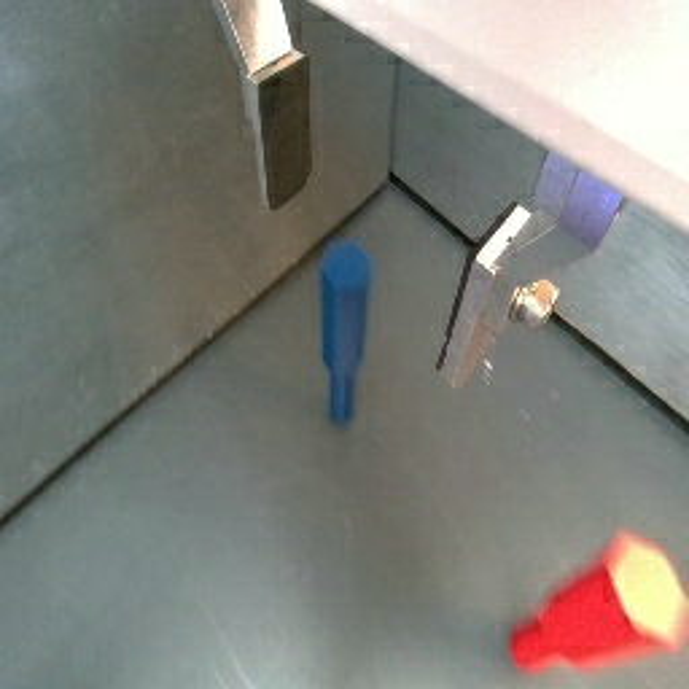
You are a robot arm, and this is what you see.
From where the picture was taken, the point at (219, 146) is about 27.7 cm away.
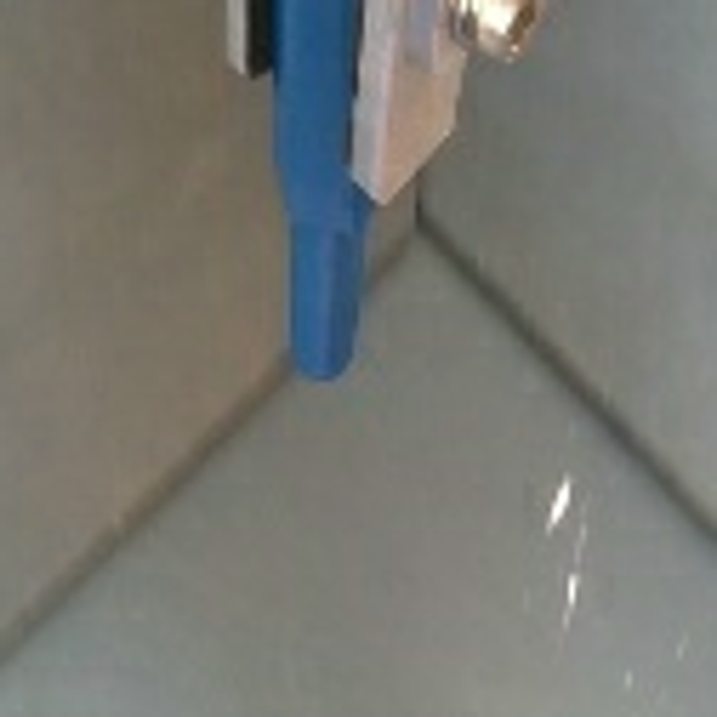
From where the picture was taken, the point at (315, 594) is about 37.1 cm away.
